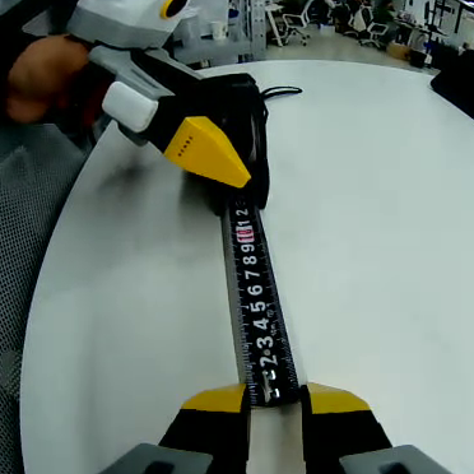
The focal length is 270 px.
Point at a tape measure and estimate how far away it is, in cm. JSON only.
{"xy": [261, 337], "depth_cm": 12.8}
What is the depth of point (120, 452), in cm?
10.1
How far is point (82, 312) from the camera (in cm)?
14.9
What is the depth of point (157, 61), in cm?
15.1
